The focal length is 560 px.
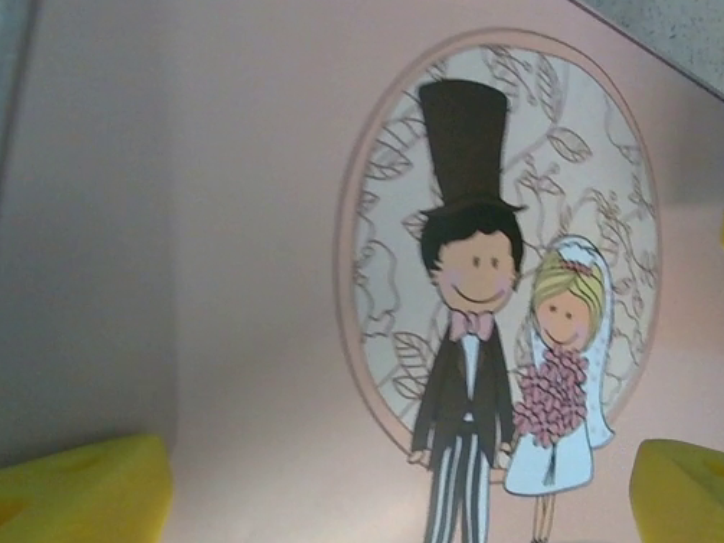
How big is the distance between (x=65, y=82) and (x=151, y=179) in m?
0.019

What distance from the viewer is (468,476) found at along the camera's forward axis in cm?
13.1

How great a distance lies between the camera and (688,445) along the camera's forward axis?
8.3 centimetres

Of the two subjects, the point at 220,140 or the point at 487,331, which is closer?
the point at 220,140

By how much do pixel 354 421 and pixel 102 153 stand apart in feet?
0.224

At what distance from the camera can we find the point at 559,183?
14.6 cm

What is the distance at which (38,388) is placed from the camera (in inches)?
3.45

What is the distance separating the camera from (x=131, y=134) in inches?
3.67

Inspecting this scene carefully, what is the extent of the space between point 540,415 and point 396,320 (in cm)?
5.2

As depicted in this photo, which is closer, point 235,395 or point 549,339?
point 235,395

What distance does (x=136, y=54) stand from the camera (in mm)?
93

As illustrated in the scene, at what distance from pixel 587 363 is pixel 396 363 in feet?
0.211

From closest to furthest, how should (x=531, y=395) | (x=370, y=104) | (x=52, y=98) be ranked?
1. (x=52, y=98)
2. (x=370, y=104)
3. (x=531, y=395)

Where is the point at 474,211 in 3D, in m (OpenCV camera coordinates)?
(0.027, -0.014, 0.131)

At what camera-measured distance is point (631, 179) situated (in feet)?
0.531

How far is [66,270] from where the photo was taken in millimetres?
89

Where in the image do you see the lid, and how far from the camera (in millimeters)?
[219, 275], 101 millimeters

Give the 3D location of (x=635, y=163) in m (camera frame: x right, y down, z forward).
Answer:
(0.082, -0.032, 0.163)
